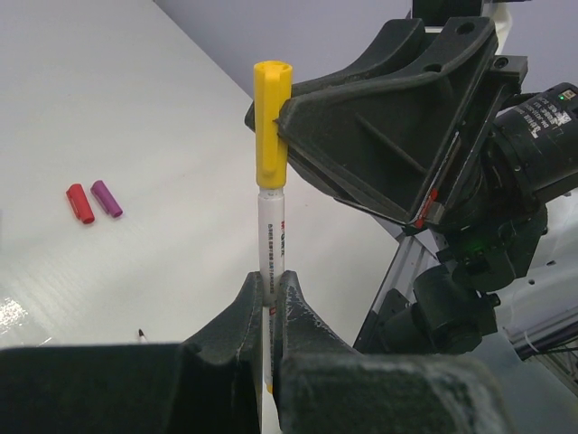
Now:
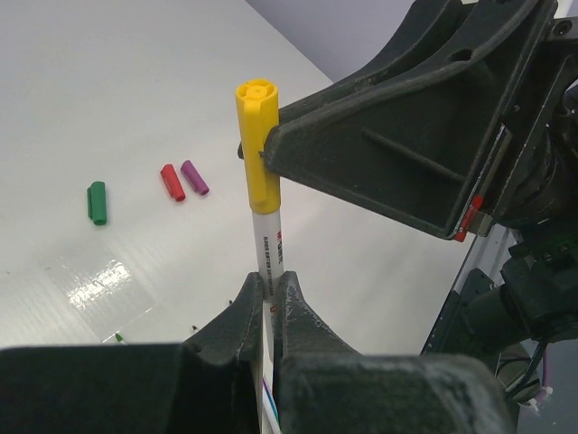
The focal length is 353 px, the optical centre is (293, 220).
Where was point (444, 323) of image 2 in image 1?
[364, 342]
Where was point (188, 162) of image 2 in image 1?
[99, 182]
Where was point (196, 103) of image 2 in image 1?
[113, 121]
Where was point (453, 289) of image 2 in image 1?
[372, 310]
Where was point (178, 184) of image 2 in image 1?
[86, 206]
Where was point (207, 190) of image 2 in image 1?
[120, 212]
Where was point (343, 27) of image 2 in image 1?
[271, 57]
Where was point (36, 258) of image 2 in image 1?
out of view
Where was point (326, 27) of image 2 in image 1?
[255, 56]
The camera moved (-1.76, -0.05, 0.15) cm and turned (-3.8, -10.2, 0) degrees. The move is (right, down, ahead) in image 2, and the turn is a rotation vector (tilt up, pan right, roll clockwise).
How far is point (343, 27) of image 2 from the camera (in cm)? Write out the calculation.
Same point in image 1: (271, 57)
Lens distortion: small
Corrected for the turn = (271, 57) rotated by (3.8, 10.2, 0) degrees = (334, 27)
Parallax in x = 334 - 343 = -9 px, too small to triangulate
Depth ≈ 66.8 cm
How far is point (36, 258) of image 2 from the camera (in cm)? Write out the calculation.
Same point in image 1: out of view, so can't triangulate
Depth ≈ 26.5 cm
